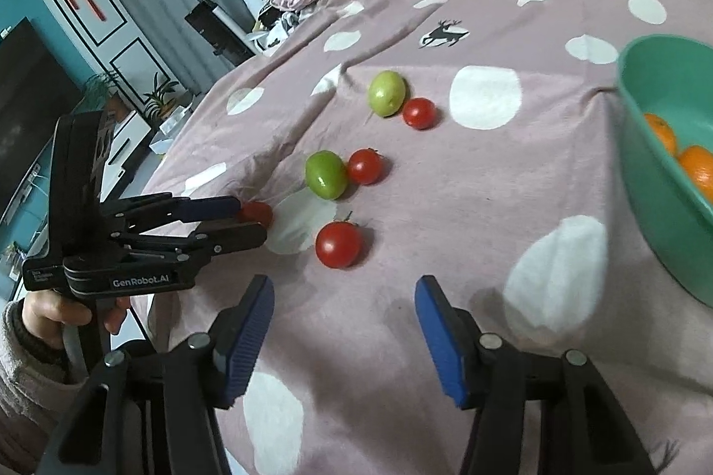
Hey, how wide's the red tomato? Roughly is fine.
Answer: Just about 3 cm.
